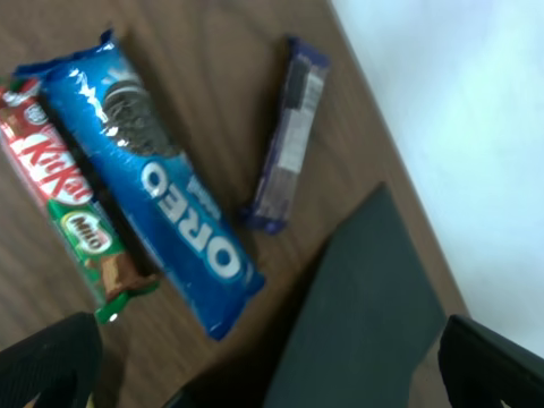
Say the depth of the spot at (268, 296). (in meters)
0.286 m

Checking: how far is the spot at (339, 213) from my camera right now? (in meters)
0.318 m

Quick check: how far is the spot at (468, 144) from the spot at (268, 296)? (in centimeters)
21.8 cm

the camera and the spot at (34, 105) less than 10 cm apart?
no

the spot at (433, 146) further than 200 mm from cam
yes

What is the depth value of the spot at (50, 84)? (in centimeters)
17.1 cm

